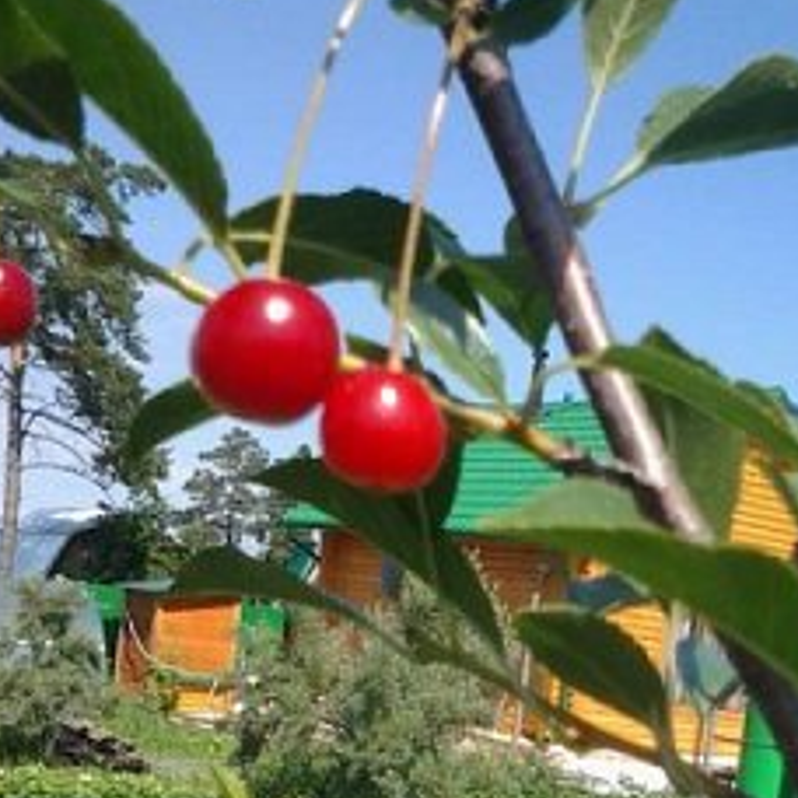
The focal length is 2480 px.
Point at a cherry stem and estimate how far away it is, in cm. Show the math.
Location: (421, 197)
Edge pixels: (390, 369), (456, 22)
Size in the image = √((456 - 390)² + (369 - 22)²) = 353 px
True size ≈ 4.3 cm
Distance from the camera = focal length · true size / size in the image = 2480 · 4.3 / 353 = 30.2 cm
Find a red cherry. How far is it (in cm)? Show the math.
Location: (267, 351)
Edge pixels: (197, 379), (334, 323)
Size in the image = √((334 - 197)² + (379 - 323)²) = 148 px
True size ≈ 1.8 cm
Distance from the camera = focal length · true size / size in the image = 2480 · 1.8 / 148 = 30.2 cm
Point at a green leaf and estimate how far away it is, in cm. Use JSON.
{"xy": [71, 40], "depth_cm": 30.1}
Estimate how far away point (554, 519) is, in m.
0.279
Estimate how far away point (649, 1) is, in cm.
35.5
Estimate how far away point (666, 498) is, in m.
0.328
